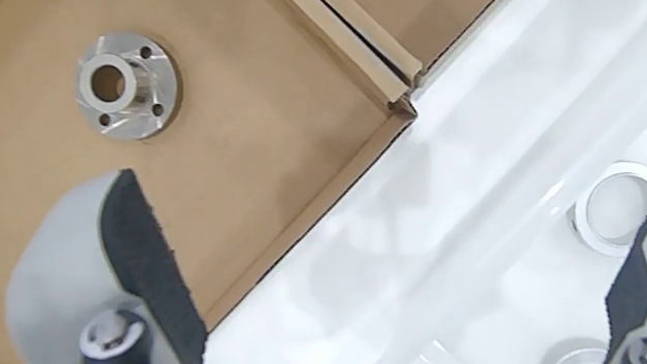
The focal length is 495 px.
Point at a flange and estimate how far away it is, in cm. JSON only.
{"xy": [123, 85], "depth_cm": 25.2}
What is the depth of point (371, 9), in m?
0.25
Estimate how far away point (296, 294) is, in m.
0.27
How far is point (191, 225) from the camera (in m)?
0.27
